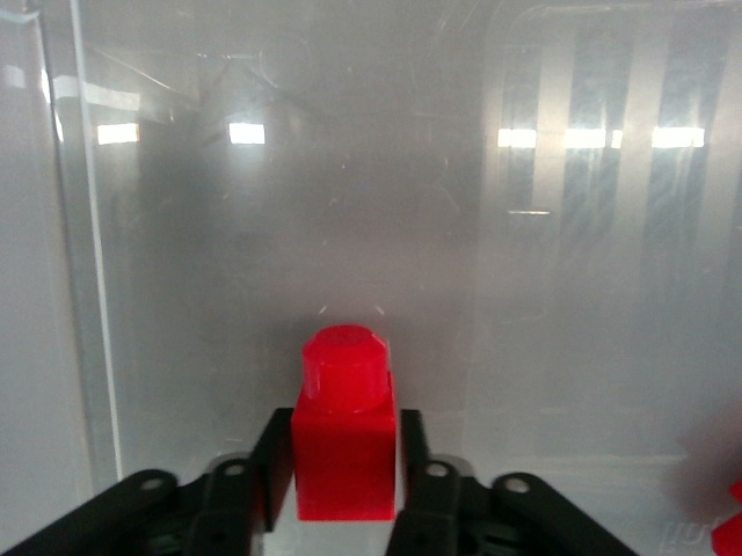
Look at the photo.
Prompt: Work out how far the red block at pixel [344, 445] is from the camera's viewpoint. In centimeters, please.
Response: 13

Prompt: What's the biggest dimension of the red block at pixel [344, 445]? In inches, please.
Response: 2

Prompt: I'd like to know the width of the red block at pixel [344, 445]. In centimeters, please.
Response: 3

